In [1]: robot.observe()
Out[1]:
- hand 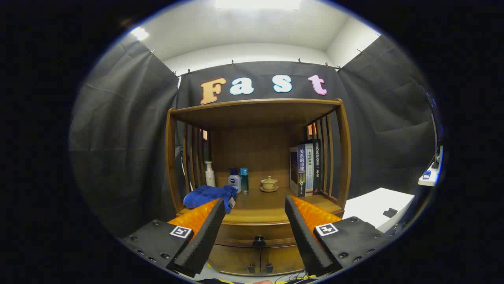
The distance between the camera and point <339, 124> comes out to 347mm.
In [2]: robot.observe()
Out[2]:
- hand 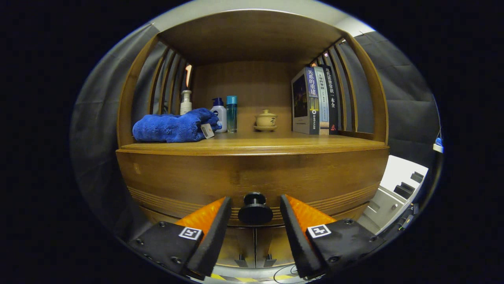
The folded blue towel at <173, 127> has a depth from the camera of 188mm.
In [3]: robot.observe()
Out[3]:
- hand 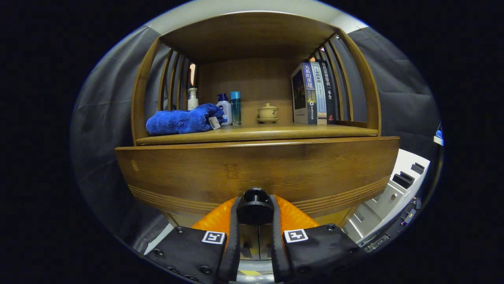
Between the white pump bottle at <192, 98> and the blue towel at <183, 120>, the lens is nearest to the blue towel.
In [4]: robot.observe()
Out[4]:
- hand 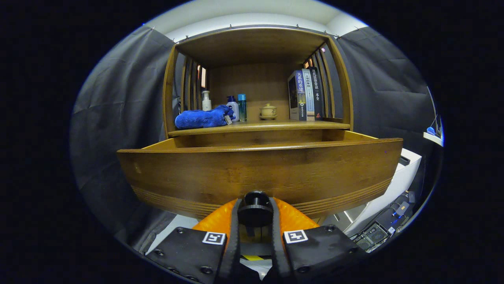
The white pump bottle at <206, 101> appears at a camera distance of 545mm.
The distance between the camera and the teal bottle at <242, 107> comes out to 568mm.
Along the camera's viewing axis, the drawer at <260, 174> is 143mm out.
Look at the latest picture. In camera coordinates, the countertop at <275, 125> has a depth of 315mm.
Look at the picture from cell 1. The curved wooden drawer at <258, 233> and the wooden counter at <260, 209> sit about 118mm from each other.
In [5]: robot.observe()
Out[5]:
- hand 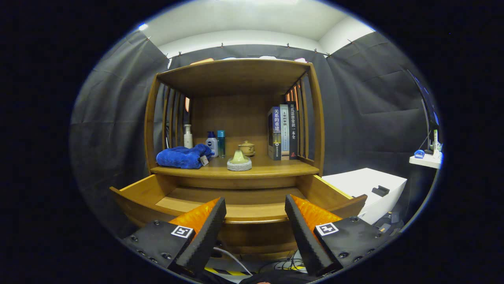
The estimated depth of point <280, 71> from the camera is 396mm.
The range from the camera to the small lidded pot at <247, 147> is 604mm.
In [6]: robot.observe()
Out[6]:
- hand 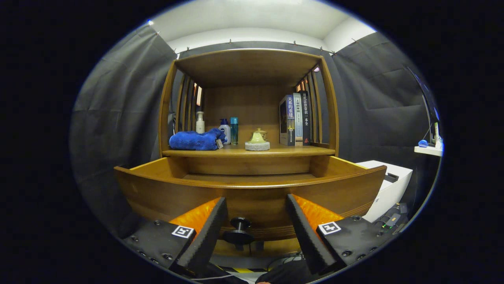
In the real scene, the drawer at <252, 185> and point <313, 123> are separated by 450mm, point to point.
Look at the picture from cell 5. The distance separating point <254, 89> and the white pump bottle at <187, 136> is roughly 426mm.
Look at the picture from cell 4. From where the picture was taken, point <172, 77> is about 300mm away.
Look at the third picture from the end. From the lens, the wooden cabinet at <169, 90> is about 308mm away.
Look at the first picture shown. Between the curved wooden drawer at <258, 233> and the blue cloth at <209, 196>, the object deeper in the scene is the blue cloth.
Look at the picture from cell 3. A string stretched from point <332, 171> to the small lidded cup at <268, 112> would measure 352mm.
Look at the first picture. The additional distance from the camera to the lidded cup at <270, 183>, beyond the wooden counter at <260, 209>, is 167mm.
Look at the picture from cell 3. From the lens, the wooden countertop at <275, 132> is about 194mm away.
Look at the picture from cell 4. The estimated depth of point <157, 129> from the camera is 821mm.
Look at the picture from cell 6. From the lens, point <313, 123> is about 485mm away.
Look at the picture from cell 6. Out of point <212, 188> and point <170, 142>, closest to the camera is point <212, 188>.
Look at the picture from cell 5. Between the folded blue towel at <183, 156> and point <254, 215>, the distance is 293mm.
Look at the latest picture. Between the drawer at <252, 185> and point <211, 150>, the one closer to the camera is the drawer at <252, 185>.
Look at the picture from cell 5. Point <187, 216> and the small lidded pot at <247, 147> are 518mm apart.
